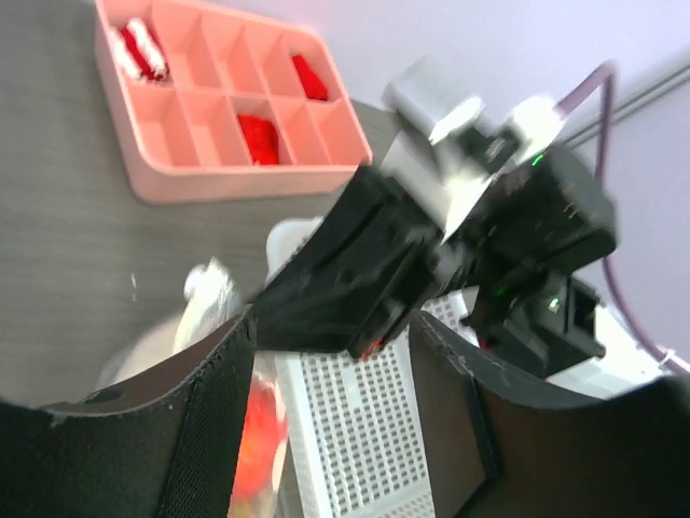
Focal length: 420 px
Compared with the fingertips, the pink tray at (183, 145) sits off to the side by 0.17 m to the left.
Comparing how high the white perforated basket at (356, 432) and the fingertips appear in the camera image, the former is lower.
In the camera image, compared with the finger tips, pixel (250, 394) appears lower.
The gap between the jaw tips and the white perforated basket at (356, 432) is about 0.39 m.
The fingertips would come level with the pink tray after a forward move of 0.32 m.
